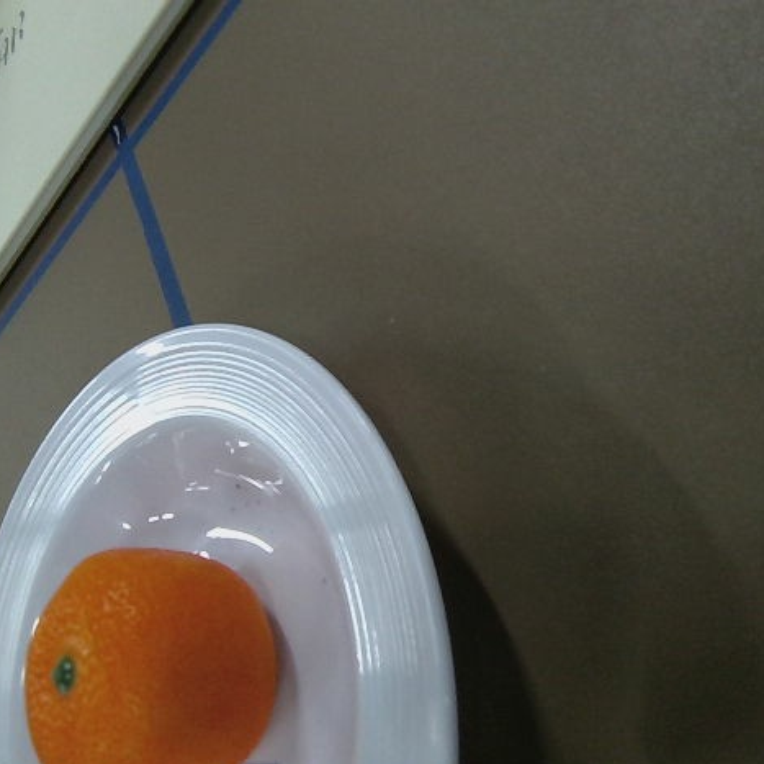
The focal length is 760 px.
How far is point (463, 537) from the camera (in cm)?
20.0
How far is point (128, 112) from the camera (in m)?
0.381
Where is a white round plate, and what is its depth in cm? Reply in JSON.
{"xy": [215, 445], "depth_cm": 23.5}
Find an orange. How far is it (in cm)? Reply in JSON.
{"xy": [149, 669], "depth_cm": 18.3}
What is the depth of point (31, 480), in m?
0.289
